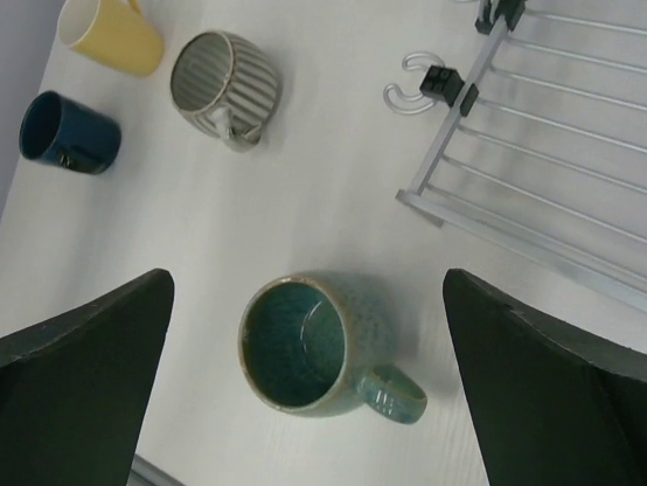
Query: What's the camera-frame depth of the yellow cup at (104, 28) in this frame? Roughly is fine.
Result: 515 mm
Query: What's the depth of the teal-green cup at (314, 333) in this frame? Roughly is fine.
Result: 378 mm
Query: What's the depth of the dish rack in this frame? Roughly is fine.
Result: 327 mm
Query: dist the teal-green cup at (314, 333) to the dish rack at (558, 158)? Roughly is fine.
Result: 230 mm
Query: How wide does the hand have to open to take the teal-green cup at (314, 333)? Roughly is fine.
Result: 112 mm
